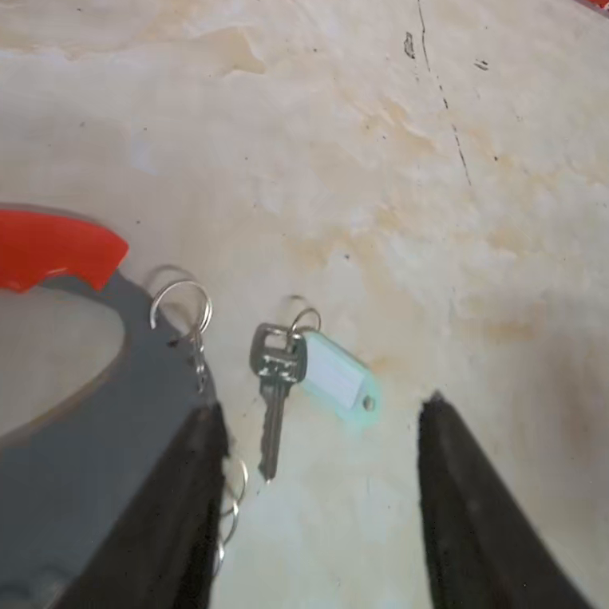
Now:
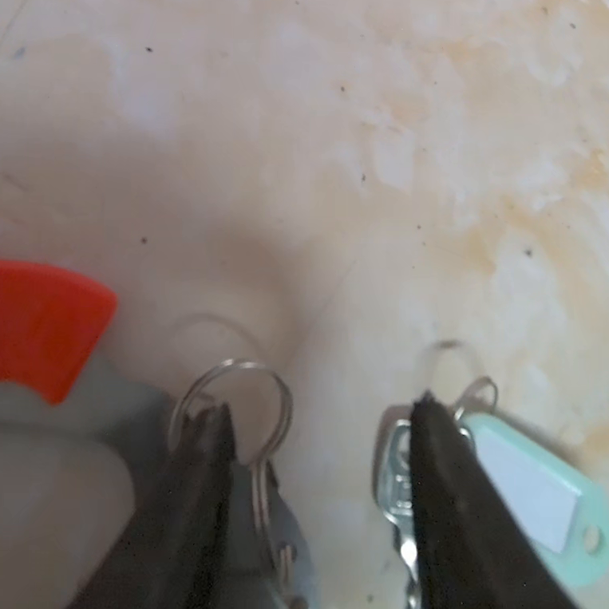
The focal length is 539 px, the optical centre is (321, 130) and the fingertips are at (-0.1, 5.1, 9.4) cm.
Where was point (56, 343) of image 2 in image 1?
[100, 261]
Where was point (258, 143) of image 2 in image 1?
[198, 181]
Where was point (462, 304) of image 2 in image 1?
[306, 278]
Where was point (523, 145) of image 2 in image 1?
[348, 199]
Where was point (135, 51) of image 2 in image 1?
[138, 129]
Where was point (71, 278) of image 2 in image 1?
[109, 233]
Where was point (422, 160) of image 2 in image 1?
[288, 200]
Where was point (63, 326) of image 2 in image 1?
[104, 254]
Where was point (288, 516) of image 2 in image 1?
[206, 364]
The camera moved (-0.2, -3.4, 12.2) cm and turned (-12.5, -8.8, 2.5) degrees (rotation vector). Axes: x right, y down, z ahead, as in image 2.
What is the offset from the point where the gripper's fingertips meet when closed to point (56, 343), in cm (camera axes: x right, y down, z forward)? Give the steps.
In image 1: (100, 261)
Lens distortion: small
Without the rotation = (100, 261) rotated by (12.5, 8.8, -2.5) degrees = (200, 144)
Disparity in y = 144 − 343 = -199 px
Pixels from centre = 144 − 130 = 14 px
Depth = (focal length × move down − pixels from centre × move ahead) / disparity = (539 × (-3.4) − 14 × 12.2) / (-199) = (-1832.6 − 170.8) / (-199) = -2003.4 / (-199) = 10.1 cm
Right of the camera ≈ -5.0 cm
Down from the camera ≈ 3.8 cm
Offset = (right, down, depth) − fingertips = (-5.0, 3.8, 10.1) − (-0.1, 5.1, 9.4) = (-4.9, -1.3, 0.7) cm
Between the fingers? maybe
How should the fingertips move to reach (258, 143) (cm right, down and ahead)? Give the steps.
In image 1: (198, 181)
Lens distortion: small
Without the rotation = (198, 181) rotated by (12.5, 8.8, -2.5) degrees = (283, 66)
Disparity in y = 66 − 143 = -77 px
Pixels from centre = 66 − 130 = -64 px
Depth = (focal length × move down − pixels from centre × move ahead) / disparity = (539 × (-3.4) − (-64) × 12.2) / (-77) = (-1832.6 − (-780.8)) / (-77) = -1051.8 / (-77) = 13.7 cm
Right of the camera = (x − centre x) × depth / focal length = (258 − 321) × 13.7 / 539 = -1.6 cm
Down from the camera = (y − centre y) × depth / focal length = (143 − 130) × 13.7 / 539 = 0.3 cm
Offset = (right, down, depth) − fingertips = (-1.6, 0.3, 13.7) − (-0.1, 5.1, 9.4) = (-1.5, -4.8, 4.3) cm
Between the fingers? no
